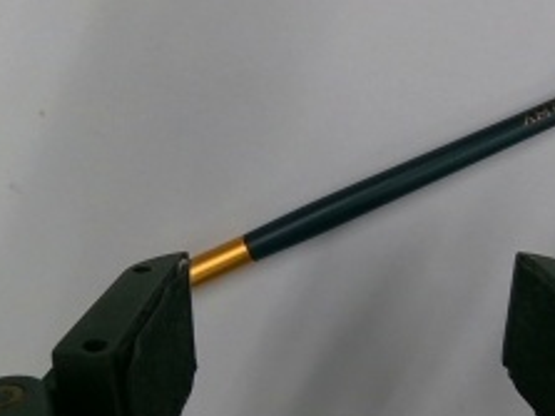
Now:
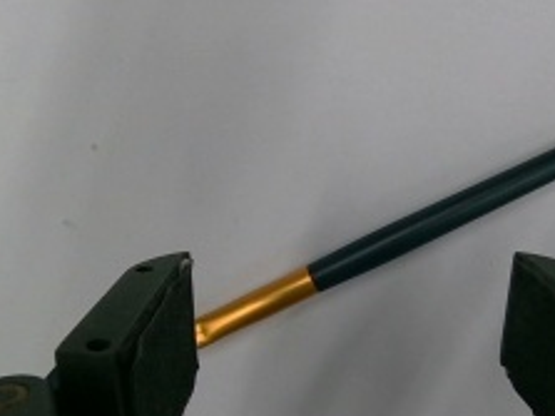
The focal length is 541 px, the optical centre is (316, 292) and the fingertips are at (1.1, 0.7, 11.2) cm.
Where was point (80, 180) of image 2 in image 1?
[33, 149]
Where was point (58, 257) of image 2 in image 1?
[11, 226]
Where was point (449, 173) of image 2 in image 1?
[383, 149]
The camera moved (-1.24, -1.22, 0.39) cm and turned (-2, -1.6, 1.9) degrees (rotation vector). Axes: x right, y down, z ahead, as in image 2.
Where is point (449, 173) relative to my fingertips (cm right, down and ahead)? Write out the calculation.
Same point in image 1: (383, 149)
Lens distortion: small
With the camera's turn undone = (383, 149) rotated by (2, 1.6, -1.9) degrees = (394, 126)
Shift in x = 394 − 449 = -55 px
Pixels from centre = 394 − 316 = 78 px
Depth = (focal length × move right − pixels from centre × move ahead) / shift = (541 × (-1.24) − 78 × 0.39) / (-55) = (-670.84 − 30.42) / (-55) = -701.26 / (-55) = 12.8 cm
Right of the camera = (x − centre x) × depth / focal length = (449 − 316) × 12.8 / 541 = 3.1 cm
Down from the camera = (y − centre y) × depth / focal length = (173 − 292) × 12.8 / 541 = -2.8 cm
From the fingertips = (right, down, depth) − fingertips = (3.1, -2.8, 12.8) − (1.1, 0.7, 11.2) = (2.0, -3.5, 1.6) cm
Between the fingers? no
